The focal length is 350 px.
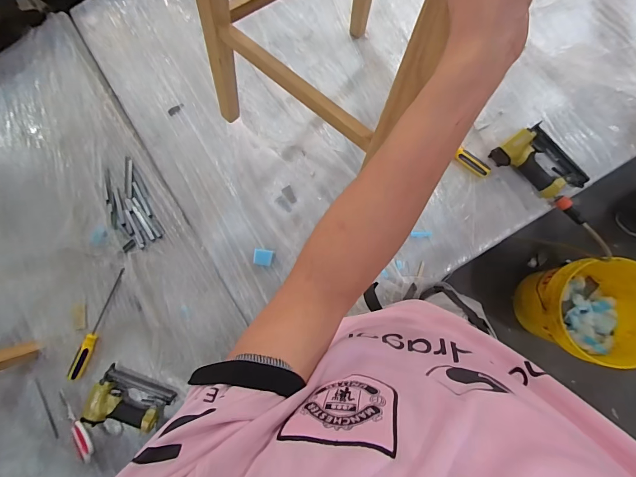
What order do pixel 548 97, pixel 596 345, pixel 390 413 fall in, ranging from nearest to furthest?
pixel 390 413 → pixel 548 97 → pixel 596 345

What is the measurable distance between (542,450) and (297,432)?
0.453 feet

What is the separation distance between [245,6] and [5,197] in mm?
856

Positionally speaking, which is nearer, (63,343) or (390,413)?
(390,413)

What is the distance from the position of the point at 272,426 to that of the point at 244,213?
71.0 cm

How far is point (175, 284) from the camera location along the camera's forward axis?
0.866 meters

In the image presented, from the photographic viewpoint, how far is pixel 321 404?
0.227 metres

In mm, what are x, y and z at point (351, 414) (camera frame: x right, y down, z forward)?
(21, 110, 217)

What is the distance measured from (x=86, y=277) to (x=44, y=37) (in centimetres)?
74.6

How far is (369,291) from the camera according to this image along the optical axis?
1.975 ft

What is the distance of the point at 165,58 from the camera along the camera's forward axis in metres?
0.950

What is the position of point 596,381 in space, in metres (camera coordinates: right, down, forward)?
(1.026, 0.526, 1.278)

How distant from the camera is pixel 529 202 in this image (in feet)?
2.720

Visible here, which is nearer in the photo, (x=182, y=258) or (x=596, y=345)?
(x=182, y=258)

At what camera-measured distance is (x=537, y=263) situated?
54.22 inches

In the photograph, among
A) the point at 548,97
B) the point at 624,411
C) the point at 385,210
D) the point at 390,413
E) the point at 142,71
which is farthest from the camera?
the point at 624,411

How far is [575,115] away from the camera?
84.1 centimetres

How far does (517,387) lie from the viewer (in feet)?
0.949

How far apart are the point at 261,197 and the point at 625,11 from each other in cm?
101.1

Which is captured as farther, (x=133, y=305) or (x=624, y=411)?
(x=624, y=411)

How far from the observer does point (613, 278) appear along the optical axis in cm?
115.6

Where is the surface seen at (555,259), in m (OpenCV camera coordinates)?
(0.929, 0.084, 1.360)

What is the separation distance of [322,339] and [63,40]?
123.0cm
